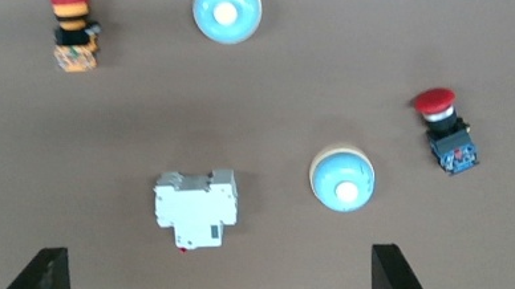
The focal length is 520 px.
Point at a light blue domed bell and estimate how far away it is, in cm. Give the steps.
Location: (226, 7)
Edges: (193, 8), (260, 8)
Span in the image = 260 - 193 = 67 px
True span ≈ 6.1 cm
Depth = focal length × true span / span in the image = 520 × 6.1 / 67 = 47.3 cm
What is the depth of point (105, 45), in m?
0.500
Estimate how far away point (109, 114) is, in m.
0.515
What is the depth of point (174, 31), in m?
0.496
